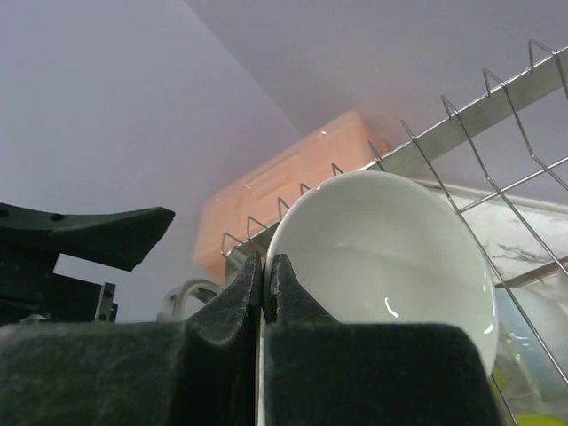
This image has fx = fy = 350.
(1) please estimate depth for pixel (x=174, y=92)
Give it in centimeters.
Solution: About 73.6 centimeters
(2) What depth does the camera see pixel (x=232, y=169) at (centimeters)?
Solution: About 84.6 centimeters
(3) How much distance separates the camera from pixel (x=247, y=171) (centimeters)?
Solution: About 86.8 centimeters
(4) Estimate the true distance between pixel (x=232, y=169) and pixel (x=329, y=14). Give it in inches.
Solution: About 16.8 inches
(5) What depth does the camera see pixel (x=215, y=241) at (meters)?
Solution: About 0.679 meters
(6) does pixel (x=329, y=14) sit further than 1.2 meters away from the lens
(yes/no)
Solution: No
